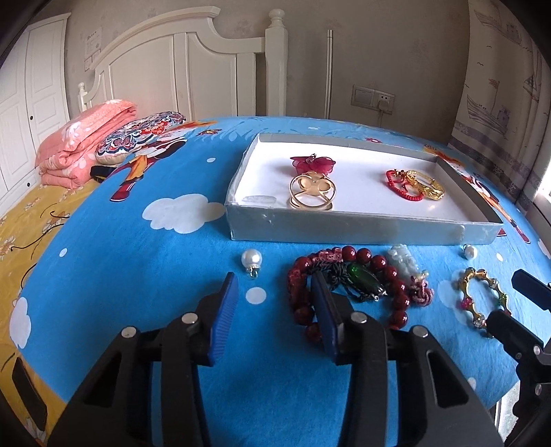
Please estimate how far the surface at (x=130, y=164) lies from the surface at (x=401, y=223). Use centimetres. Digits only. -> 38
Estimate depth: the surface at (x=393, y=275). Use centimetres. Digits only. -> 12
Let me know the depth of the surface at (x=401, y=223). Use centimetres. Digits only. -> 14
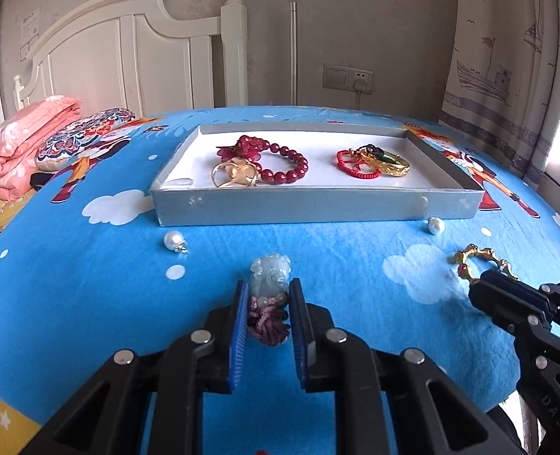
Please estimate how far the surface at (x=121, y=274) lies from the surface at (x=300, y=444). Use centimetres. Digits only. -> 15
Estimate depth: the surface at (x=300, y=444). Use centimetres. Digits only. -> 8
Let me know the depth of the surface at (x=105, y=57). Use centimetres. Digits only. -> 71
